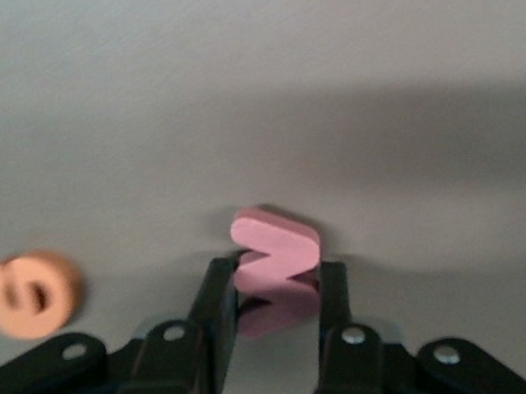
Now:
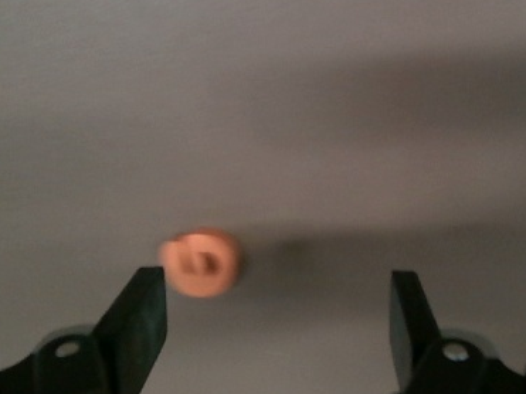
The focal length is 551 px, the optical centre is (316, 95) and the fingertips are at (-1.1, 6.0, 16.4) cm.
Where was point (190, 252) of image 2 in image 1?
[16, 282]
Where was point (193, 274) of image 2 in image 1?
[17, 308]
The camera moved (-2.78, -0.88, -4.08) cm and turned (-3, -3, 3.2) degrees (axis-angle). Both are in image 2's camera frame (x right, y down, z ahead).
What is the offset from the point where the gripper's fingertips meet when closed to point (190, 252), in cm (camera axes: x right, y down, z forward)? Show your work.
In image 1: (16, 282)
Lens distortion: small
With the camera's turn undone = (16, 282) rotated by (3, 3, -3.2) degrees = (66, 261)
Parallax in x = 66 - 190 = -124 px
Pixels from centre = 66 - 316 = -250 px
Depth = (focal length · move right - pixels from centre · move ahead) / parallax = (551 · (-2.78) - (-250) · (-4.08)) / (-124) = (-1531.78 - 1020) / (-124) = -2551.78 / (-124) = 20.6 cm
Right of the camera = (x - centre x) · depth / focal length = (190 - 316) · 20.6 / 551 = -4.7 cm
Down from the camera = (y - centre y) · depth / focal length = (252 - 95) · 20.6 / 551 = 5.9 cm
Offset = (right, down, depth) - fingertips = (-4.7, 5.9, 20.6) - (-1.1, 6.0, 16.4) = (-3.6, -0.1, 4.2) cm
Between the fingers? no
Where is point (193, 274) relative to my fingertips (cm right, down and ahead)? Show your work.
In image 1: (17, 308)
Lens distortion: small
With the camera's turn undone = (17, 308) rotated by (3, 3, -3.2) degrees = (69, 285)
Parallax in x = 69 - 193 = -124 px
Pixels from centre = 69 - 316 = -247 px
Depth = (focal length · move right - pixels from centre · move ahead) / parallax = (551 · (-2.78) - (-247) · (-4.08)) / (-124) = (-1531.78 - 1007.76) / (-124) = -2539.54 / (-124) = 20.5 cm
Right of the camera = (x - centre x) · depth / focal length = (193 - 316) · 20.5 / 551 = -4.6 cm
Down from the camera = (y - centre y) · depth / focal length = (274 - 95) · 20.5 / 551 = 6.7 cm
Offset = (right, down, depth) - fingertips = (-4.6, 6.7, 20.5) - (-1.1, 6.0, 16.4) = (-3.5, 0.7, 4.1) cm
Between the fingers? no
